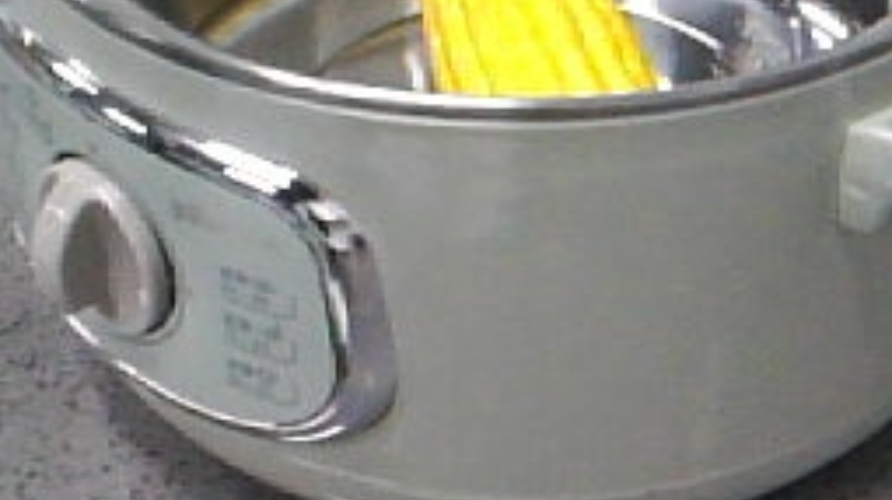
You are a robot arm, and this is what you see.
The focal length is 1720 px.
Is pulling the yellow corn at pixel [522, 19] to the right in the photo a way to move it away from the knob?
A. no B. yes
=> B.
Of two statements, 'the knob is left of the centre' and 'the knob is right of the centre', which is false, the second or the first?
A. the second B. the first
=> A.
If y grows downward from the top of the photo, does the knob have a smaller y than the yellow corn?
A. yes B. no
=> B.
